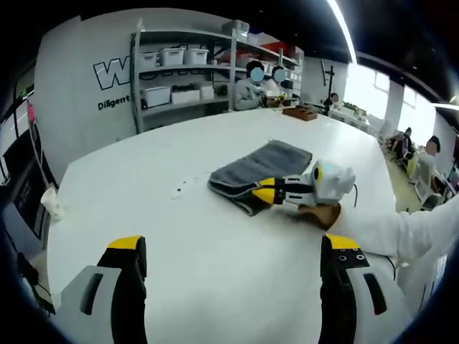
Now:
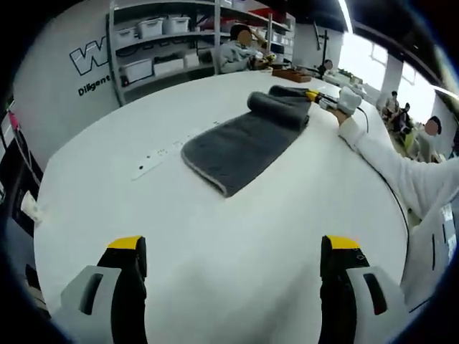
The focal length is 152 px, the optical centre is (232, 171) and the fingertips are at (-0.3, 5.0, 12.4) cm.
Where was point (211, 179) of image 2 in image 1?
[239, 202]
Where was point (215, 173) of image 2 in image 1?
[242, 198]
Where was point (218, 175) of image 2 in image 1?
[244, 200]
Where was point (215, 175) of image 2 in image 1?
[242, 199]
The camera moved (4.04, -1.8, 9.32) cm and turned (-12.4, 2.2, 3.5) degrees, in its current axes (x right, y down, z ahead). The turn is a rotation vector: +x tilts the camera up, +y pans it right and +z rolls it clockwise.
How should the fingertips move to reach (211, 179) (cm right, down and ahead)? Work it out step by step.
Match in image 1: (239, 202)
Lens distortion: small
Without the rotation = (239, 202) rotated by (12.4, -2.2, -3.5) degrees = (234, 168)
Disparity in x = 234 - 211 = 23 px
Pixels from centre = 234 - 232 = 2 px
Depth = (focal length * move right - pixels from centre * move ahead) / disparity = (152 * 4.04 - 2 * 9.32) / 23 = (614.08 - 18.64) / 23 = 595.44 / 23 = 25.9 cm
Right of the camera = (x - centre x) * depth / focal length = (211 - 232) * 25.9 / 152 = -3.6 cm
Down from the camera = (y - centre y) * depth / focal length = (179 - 171) * 25.9 / 152 = 1.4 cm
From the fingertips = (right, down, depth) - fingertips = (-3.6, 1.4, 25.9) - (-0.3, 5.0, 12.4) = (-3.3, -3.6, 13.5) cm
Between the fingers? no
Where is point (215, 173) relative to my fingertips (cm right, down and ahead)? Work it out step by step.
Match in image 1: (242, 198)
Lens distortion: small
Without the rotation = (242, 198) rotated by (12.4, -2.2, -3.5) degrees = (237, 164)
Disparity in x = 237 - 215 = 22 px
Pixels from centre = 237 - 232 = 5 px
Depth = (focal length * move right - pixels from centre * move ahead) / disparity = (152 * 4.04 - 5 * 9.32) / 22 = (614.08 - 46.6) / 22 = 567.48 / 22 = 25.8 cm
Right of the camera = (x - centre x) * depth / focal length = (215 - 232) * 25.8 / 152 = -2.9 cm
Down from the camera = (y - centre y) * depth / focal length = (173 - 171) * 25.8 / 152 = 0.3 cm
From the fingertips = (right, down, depth) - fingertips = (-2.9, 0.3, 25.8) - (-0.3, 5.0, 12.4) = (-2.6, -4.7, 13.4) cm
Between the fingers? no
